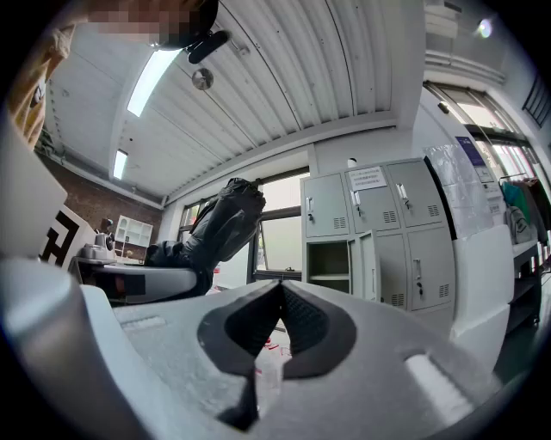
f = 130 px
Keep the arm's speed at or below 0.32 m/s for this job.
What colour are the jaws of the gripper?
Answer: The gripper's jaws are black.
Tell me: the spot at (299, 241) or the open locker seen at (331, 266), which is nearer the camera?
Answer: The open locker seen at (331, 266), by the look of it.
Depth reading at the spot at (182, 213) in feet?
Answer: Estimated at 10.8 ft.
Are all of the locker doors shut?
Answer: No, one of the lower locker doors is open.
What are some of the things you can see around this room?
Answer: Metal lockers, windows, ceiling lights, hanging clothes, a dark draped object and a gripper.
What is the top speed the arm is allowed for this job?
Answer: The arm may move at up to 0.32 m/s.
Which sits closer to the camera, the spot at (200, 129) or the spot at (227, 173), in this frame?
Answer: Looks like the spot at (200, 129).
